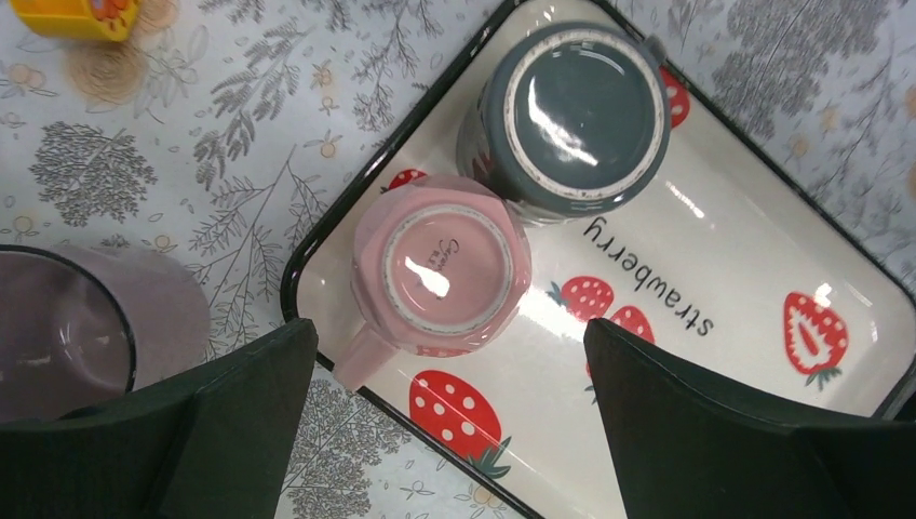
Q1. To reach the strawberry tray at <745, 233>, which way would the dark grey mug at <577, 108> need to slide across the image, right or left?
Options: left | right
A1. right

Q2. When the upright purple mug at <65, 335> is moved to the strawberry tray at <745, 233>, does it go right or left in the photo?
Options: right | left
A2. right

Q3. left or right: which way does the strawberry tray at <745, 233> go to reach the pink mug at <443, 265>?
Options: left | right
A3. left

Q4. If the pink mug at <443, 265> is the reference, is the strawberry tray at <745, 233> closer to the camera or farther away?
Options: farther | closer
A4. farther

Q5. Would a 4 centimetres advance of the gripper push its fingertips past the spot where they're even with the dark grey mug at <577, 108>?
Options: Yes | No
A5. No

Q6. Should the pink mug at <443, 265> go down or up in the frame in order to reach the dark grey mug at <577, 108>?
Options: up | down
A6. up

